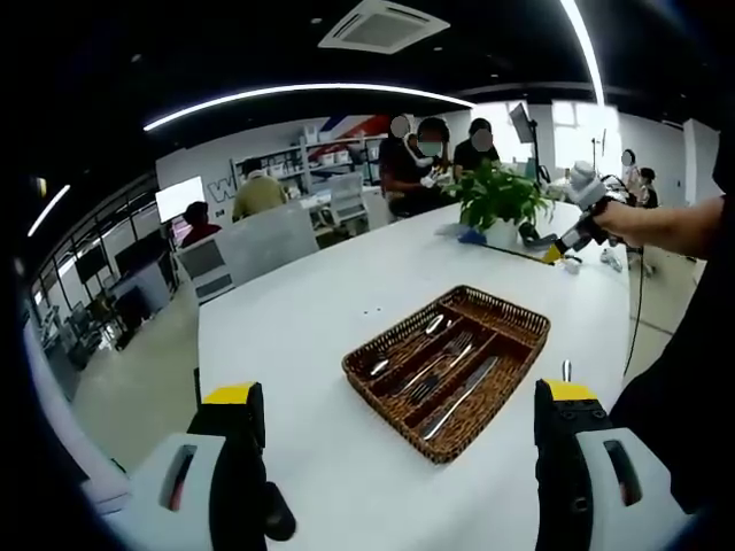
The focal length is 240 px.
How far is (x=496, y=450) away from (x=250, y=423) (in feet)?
1.107

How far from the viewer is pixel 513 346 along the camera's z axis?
1.318 ft

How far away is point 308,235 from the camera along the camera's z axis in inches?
44.17

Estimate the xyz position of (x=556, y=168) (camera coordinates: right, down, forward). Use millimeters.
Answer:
(3451, -2382, 3736)

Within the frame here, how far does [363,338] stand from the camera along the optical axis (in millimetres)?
533

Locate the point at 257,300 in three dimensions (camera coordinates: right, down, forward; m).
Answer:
(-0.464, 0.060, 0.761)

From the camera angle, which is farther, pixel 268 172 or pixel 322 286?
pixel 268 172

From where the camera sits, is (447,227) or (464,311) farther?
(447,227)

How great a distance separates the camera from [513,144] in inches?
159.76

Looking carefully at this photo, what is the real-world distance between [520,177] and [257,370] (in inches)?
37.77

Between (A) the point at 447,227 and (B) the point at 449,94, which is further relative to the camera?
(B) the point at 449,94

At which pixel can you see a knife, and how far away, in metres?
(463, 397), 0.357 metres

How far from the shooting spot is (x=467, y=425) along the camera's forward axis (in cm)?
31.0

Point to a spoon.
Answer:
(380, 367)

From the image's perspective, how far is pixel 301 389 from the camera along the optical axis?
41.3cm

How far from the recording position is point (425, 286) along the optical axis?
695 mm

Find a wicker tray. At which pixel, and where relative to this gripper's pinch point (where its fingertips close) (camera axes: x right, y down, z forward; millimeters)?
(505, 308), offset (260, 5, 370)

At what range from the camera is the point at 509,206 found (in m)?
0.720

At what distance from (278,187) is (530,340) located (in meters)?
2.274

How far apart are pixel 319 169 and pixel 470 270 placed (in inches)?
196.11
